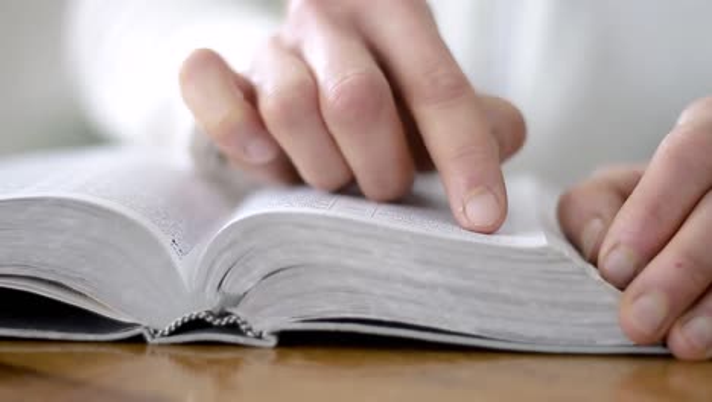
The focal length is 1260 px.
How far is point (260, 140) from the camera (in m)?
0.464
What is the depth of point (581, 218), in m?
0.458
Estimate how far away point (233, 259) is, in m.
0.406
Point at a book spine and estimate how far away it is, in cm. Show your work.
Position in the image: (209, 322)
Endpoints: (149, 331), (260, 331)
Apparent size = 260 − 149 = 111 px
Real size ≈ 3.6 cm
Distance = focal length × real size ÷ apparent size = 1260 × 3.6 ÷ 111 = 40.9 cm
